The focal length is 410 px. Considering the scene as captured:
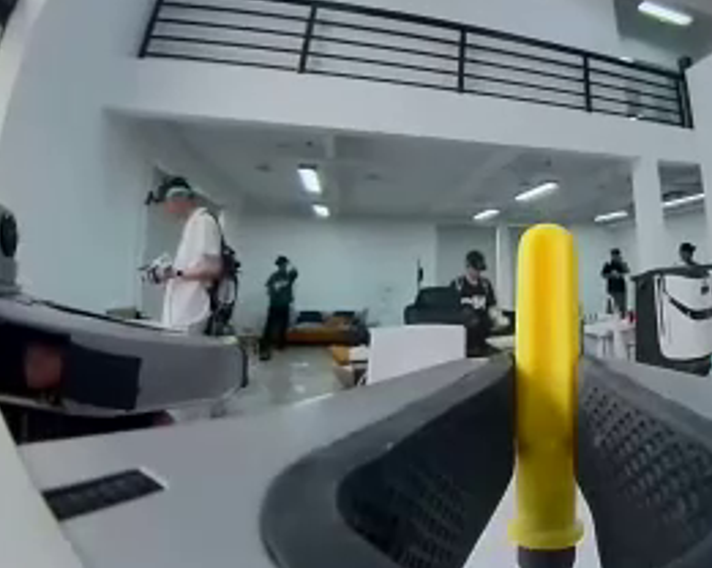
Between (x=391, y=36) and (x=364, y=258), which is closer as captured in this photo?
(x=391, y=36)

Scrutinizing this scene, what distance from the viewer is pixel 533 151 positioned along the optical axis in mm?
3623

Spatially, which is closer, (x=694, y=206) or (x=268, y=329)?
(x=694, y=206)

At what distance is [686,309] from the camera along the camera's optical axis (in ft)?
9.134

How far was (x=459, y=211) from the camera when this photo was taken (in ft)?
22.087

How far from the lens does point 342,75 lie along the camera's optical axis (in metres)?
3.608

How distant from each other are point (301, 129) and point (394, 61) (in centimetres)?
107.2

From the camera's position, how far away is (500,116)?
11.469 ft

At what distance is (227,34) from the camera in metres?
3.674

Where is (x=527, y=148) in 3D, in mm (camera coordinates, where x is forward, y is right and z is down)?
(3546, 1567, -1257)

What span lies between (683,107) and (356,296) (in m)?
5.900

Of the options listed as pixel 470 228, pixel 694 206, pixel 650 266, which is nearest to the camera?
pixel 650 266

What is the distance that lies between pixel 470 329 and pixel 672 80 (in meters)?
3.972

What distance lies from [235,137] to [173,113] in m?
0.970

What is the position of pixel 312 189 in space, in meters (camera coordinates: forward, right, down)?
(5.619, -0.599, -1.191)

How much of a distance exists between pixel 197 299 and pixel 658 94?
194.95 inches

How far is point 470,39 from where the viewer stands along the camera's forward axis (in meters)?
3.543

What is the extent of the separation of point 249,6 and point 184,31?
664 mm

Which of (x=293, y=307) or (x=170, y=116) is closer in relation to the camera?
(x=170, y=116)

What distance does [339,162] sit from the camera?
199.82 inches

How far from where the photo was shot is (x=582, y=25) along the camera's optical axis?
3.468m

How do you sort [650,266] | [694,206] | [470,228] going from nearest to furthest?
1. [650,266]
2. [694,206]
3. [470,228]

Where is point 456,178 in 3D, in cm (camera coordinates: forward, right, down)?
(517.4, 124.1, -133.1)
